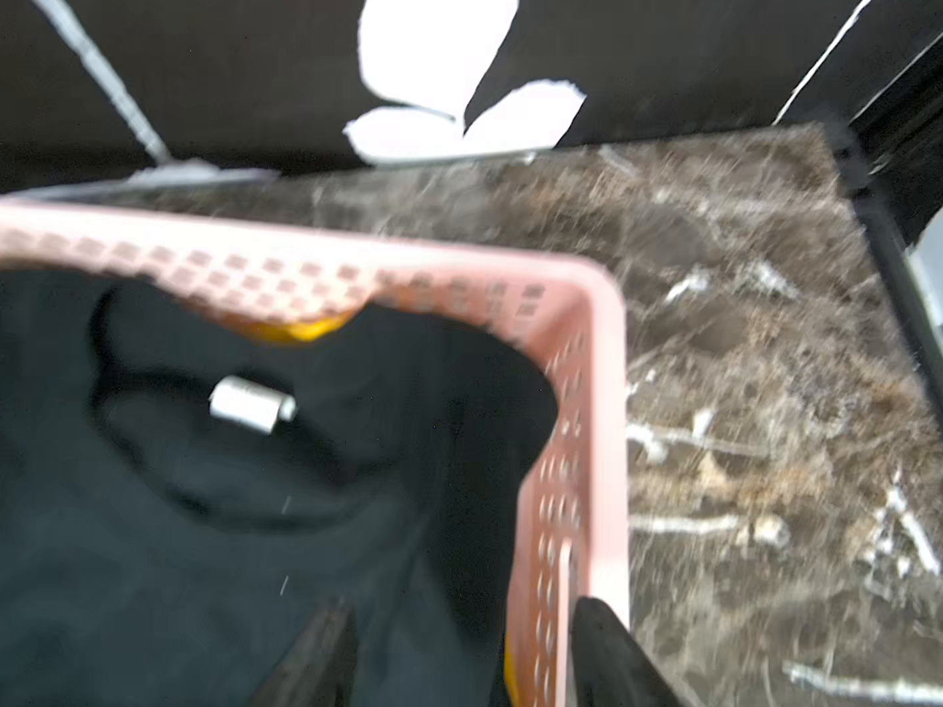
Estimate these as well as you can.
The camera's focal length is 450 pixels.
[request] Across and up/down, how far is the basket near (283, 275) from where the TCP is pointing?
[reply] Just 70 mm to the left and 36 mm up.
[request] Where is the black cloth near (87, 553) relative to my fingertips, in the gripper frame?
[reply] Using the gripper's own axes, the move from the fingertips to the black cloth near (87, 553) is 141 mm to the left, 49 mm down and 57 mm forward.
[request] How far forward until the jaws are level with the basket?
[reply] Estimated 110 mm.
